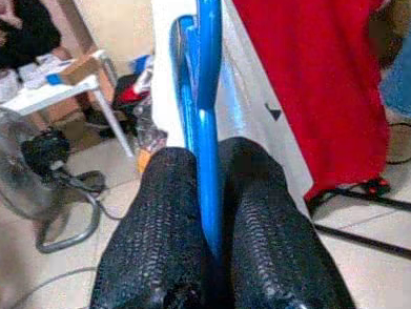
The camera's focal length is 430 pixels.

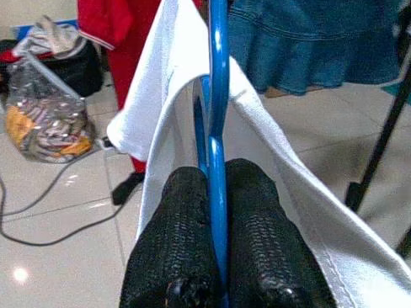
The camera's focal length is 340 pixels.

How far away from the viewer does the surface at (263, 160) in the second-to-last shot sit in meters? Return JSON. {"value_m": 0.088}
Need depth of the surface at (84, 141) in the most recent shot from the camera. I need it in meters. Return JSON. {"value_m": 1.127}
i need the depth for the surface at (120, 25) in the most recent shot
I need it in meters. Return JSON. {"value_m": 0.742}
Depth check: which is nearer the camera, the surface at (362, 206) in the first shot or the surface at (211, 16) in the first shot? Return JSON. {"value": "surface at (211, 16) in the first shot"}
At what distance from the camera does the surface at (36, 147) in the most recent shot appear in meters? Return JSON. {"value_m": 1.096}
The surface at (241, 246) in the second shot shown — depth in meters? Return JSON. {"value_m": 0.065}
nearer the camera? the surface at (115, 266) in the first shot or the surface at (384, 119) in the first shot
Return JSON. {"value": "surface at (115, 266) in the first shot"}
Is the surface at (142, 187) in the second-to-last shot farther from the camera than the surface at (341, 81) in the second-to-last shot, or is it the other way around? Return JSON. {"value": "surface at (341, 81) in the second-to-last shot"}
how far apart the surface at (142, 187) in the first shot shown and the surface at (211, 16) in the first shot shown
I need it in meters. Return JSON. {"value_m": 0.034}
